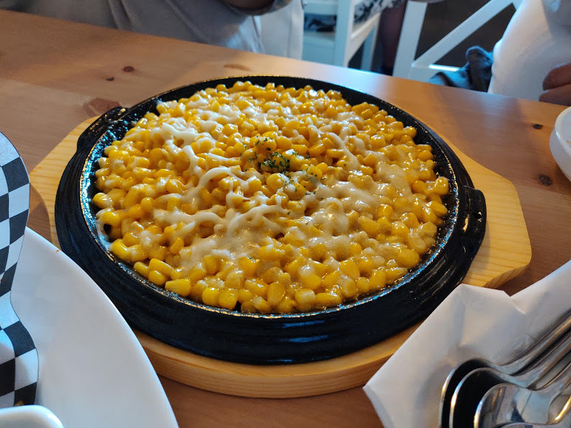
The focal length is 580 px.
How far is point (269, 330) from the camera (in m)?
0.272
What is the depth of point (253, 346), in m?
0.270
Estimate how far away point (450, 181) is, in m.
0.365
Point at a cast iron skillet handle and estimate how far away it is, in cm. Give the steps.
Location: (473, 219)
Edge pixels: (472, 254), (473, 188)
Apparent span = sqrt((473 - 472)**2 + (254 - 188)**2) = 66 px
Real span ~ 3.9 cm
Depth = focal length * real span / apparent span = 580 * 3.9 / 66 = 34.3 cm
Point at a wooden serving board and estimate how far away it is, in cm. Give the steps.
Location: (343, 368)
Edge pixels: (55, 243), (524, 268)
Apparent span = sqrt((524 - 55)**2 + (268 - 243)**2) = 470 px
Real span ~ 22.6 cm
Depth = focal length * real span / apparent span = 580 * 22.6 / 470 = 27.9 cm
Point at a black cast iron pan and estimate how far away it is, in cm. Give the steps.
Location: (265, 327)
Edge pixels: (58, 238), (463, 274)
Apparent span = sqrt((463 - 58)**2 + (274 - 238)**2) = 407 px
Real span ~ 20.2 cm
Depth = focal length * real span / apparent span = 580 * 20.2 / 407 = 28.8 cm
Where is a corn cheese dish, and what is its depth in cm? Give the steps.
Location: (270, 199)
Edge pixels: (96, 196), (442, 202)
Apparent span = sqrt((442 - 96)**2 + (202 - 196)**2) = 346 px
Real span ~ 20.7 cm
Depth = focal length * real span / apparent span = 580 * 20.7 / 346 = 34.7 cm
